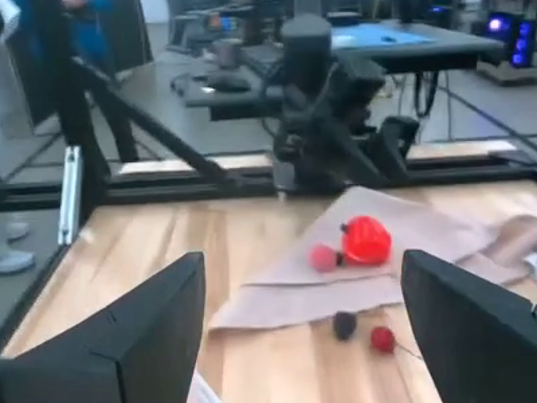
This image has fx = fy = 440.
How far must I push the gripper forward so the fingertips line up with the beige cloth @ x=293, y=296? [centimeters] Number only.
32.5
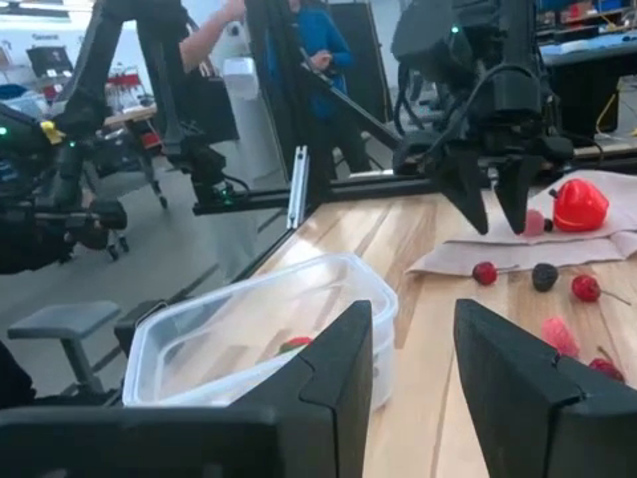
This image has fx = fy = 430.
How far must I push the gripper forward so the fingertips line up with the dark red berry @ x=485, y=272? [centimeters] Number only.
30.2
